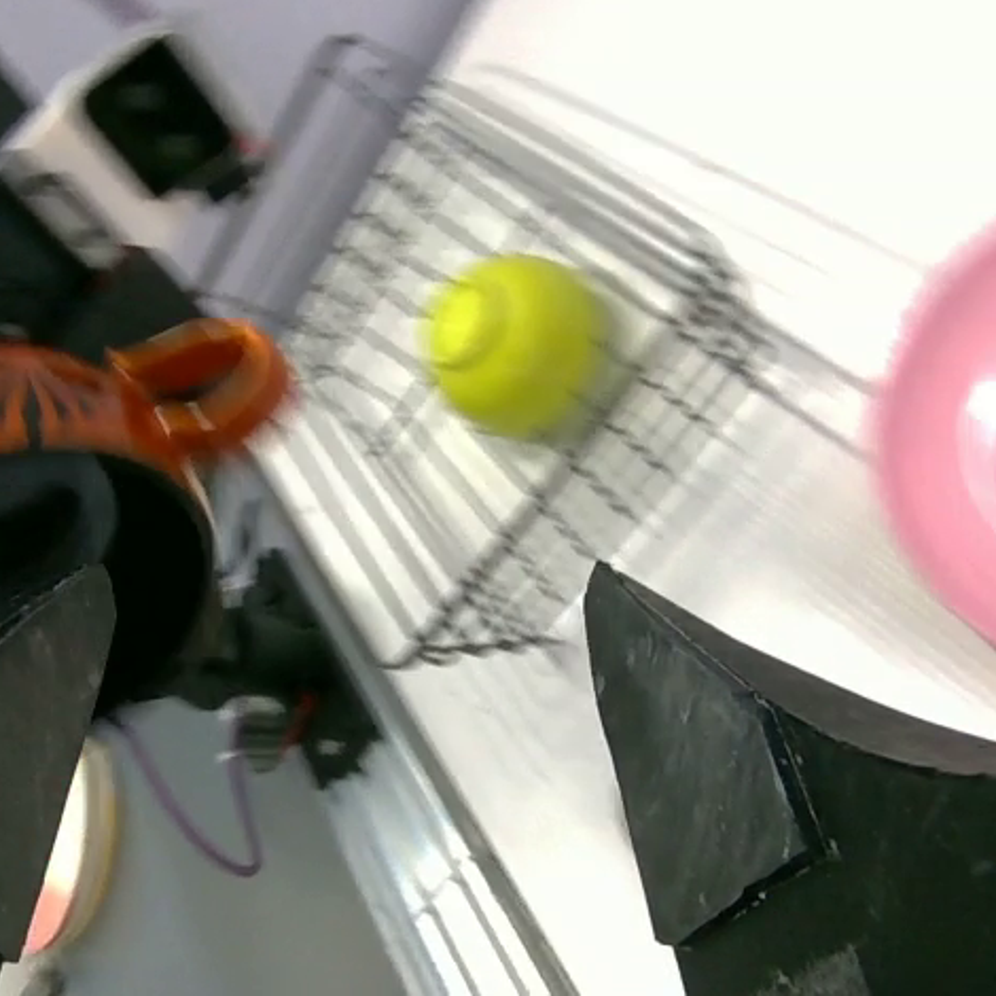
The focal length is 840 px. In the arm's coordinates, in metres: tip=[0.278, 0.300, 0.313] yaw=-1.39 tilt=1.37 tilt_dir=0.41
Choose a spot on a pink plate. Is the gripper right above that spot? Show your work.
Pink plate: at (958, 397)
Going straight down, the gripper lands at: (926, 722)
Gap right in the picture ≈ 0.044 m
Gap up in the picture ≈ 0.125 m
Picture right, in the arm's axes = (cos(yaw), sin(yaw)) = (cos(-1.39), sin(-1.39)) = (0.180, -0.984)
Picture up, in the arm's axes = (-sin(yaw), cos(yaw)) = (0.984, 0.180)
Move = gap right · picture right + gap up · picture up = 0.044 · (0.180, -0.984) + 0.125 · (0.984, 0.180) = (0.131, -0.021) m
Goal = tip + move = (0.278, 0.300) + (0.131, -0.021) = (0.409, 0.279) m
Length of the move = √(0.131² + (-0.021)²) = 0.133 m
Lined up (within 0.02 m)? 0.133 ≥ 0.02, so no
